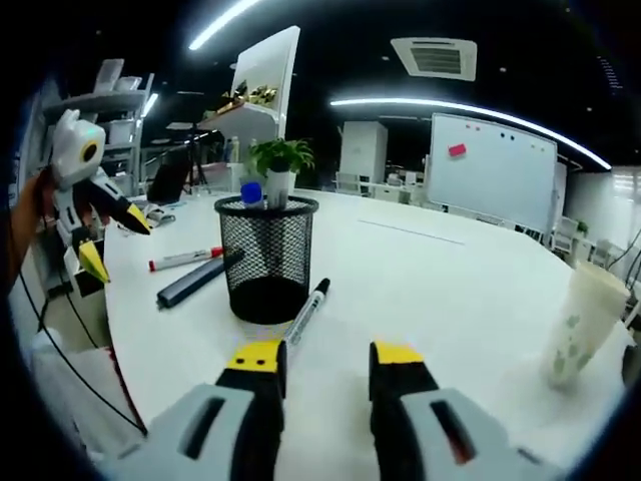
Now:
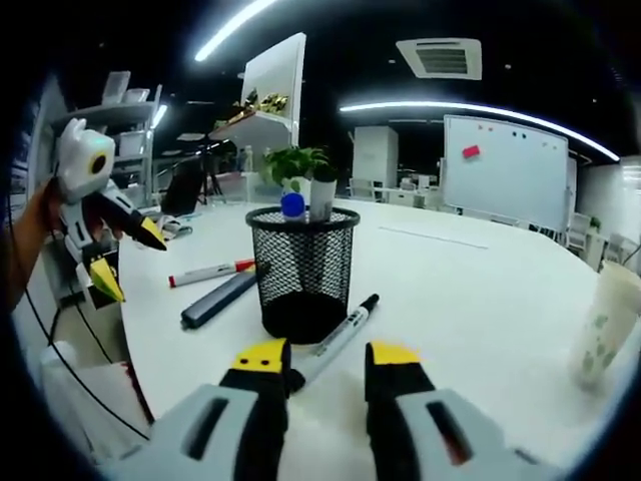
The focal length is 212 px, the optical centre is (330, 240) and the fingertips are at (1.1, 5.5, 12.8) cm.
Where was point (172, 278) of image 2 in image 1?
[152, 262]
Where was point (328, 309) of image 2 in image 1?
[290, 293]
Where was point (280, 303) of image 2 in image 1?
[248, 286]
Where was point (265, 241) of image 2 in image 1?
[232, 227]
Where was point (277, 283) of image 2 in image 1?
[244, 267]
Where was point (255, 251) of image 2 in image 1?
[223, 236]
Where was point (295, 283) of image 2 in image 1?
[262, 268]
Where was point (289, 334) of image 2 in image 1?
[255, 316]
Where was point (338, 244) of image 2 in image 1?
[296, 231]
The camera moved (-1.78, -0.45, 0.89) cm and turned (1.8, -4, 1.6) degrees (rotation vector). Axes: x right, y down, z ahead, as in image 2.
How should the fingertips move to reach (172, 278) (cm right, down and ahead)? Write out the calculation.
In image 1: (152, 262)
Lens distortion: too large to triangulate
Depth ≈ 21.0 cm
Right of the camera ≈ -19.9 cm
Down from the camera ≈ 4.7 cm
From the fingertips = (right, down, depth) − fingertips = (-19.9, 4.7, 21.0) − (1.1, 5.5, 12.8) = (-21.0, -0.8, 8.2) cm
Between the fingers? no
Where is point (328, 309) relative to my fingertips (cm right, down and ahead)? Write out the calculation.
In image 1: (290, 293)
Lens distortion: small
Corrected for the turn = (290, 293) rotated by (-1.8, 4, -1.6) degrees = (306, 300)
Parallax in x = 306 − 328 = -22 px
Pixels from centre = 306 − 330 = -24 px
Depth = (focal length × move right − pixels from centre × move ahead) ÷ parallax = (212 × (-1.78) − (-24) × 0.89) ÷ (-22) = (-377.36 − (-21.36)) ÷ (-22) = -356 ÷ (-22) = 16.2 cm
Right of the camera = (x − centre x) × depth ÷ focal length = (328 − 330) × 16.2 ÷ 212 = -0.2 cm
Down from the camera = (y − centre y) × depth ÷ focal length = (309 − 240) × 16.2 ÷ 212 = 5.3 cm
From the fingertips = (right, down, depth) − fingertips = (-0.2, 5.3, 16.2) − (1.1, 5.5, 12.8) = (-1.3, -0.2, 3.4) cm
Between the fingers? no
